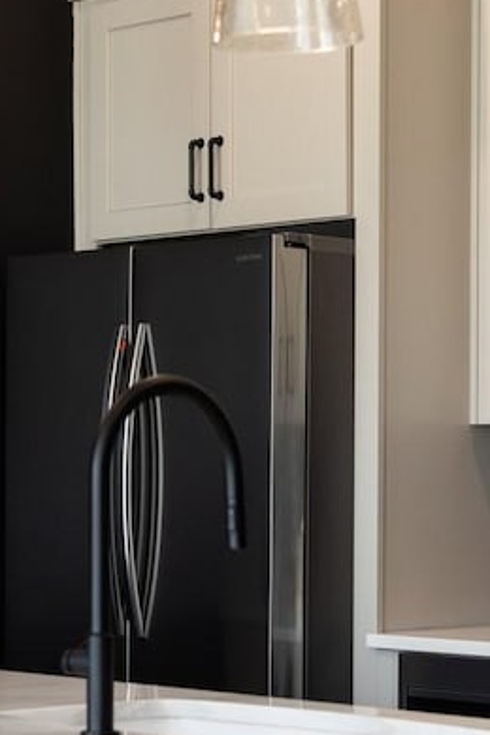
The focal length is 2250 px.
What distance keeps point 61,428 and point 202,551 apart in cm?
51

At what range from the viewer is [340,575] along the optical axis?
4.67 metres

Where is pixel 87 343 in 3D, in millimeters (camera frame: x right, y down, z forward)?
(-345, -52, 4926)

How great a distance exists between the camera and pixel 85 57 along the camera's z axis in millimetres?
5333

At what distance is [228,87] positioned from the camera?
16.4 feet

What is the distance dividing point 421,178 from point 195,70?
0.63 meters

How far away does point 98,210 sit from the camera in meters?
5.29

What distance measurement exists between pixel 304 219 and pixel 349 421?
1.50 ft

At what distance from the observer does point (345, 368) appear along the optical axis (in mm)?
4690

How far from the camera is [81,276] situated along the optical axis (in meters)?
4.94

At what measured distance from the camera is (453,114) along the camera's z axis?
4.83m

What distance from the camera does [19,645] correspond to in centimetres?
499

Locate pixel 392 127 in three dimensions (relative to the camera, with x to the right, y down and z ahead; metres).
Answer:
(0.31, -0.50, 4.70)

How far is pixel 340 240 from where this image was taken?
4708 mm

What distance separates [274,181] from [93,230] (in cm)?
61

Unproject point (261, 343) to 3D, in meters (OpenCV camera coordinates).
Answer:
(0.03, -0.05, 4.59)

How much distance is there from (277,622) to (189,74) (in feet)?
4.28

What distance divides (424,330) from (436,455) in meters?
0.26
